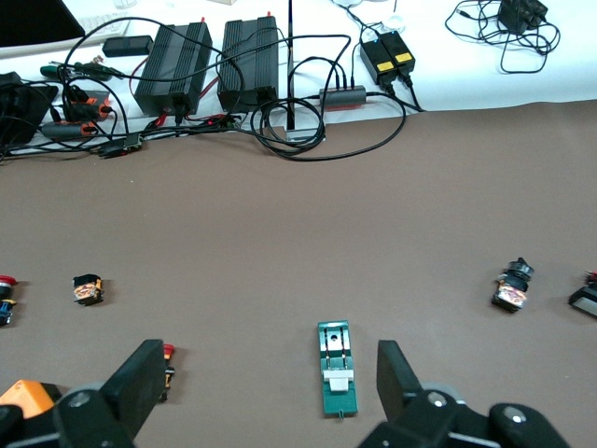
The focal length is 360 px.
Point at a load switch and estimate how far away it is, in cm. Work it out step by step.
Position in the image: (335, 366)
Edges: (334, 321), (340, 417)
Span in pixels = sqrt((340 - 334)**2 + (417 - 321)**2) = 96 px
Real span ~ 12.0 cm
Depth = focal length * real span / span in pixels = 360 * 12.0 / 96 = 45.0 cm
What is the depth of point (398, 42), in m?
0.784
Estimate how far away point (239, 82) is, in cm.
72.8
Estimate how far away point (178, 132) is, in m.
0.746
